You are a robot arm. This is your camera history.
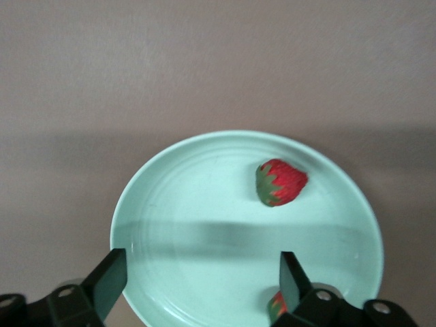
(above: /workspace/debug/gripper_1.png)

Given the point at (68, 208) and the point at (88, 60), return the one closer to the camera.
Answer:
the point at (88, 60)
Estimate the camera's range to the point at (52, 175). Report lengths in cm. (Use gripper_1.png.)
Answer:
about 22.8 centimeters
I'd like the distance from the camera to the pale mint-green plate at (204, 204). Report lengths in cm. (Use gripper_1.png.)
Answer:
about 20.9 centimeters
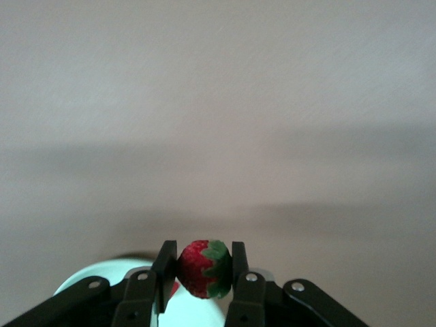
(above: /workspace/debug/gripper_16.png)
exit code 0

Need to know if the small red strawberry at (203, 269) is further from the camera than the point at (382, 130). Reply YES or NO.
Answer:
NO
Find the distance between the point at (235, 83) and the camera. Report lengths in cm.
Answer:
about 23.3 centimeters
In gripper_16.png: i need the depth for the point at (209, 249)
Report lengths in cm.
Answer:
about 14.0 centimeters
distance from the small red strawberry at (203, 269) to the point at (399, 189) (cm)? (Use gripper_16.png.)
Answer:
about 20.3 centimeters
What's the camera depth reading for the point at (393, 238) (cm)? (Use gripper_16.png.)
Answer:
about 24.8 centimeters
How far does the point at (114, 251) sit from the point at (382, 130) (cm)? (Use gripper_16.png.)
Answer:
about 28.5 centimeters
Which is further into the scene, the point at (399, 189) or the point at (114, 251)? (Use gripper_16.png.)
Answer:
the point at (114, 251)
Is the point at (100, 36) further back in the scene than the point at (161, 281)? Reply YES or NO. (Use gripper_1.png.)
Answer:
NO
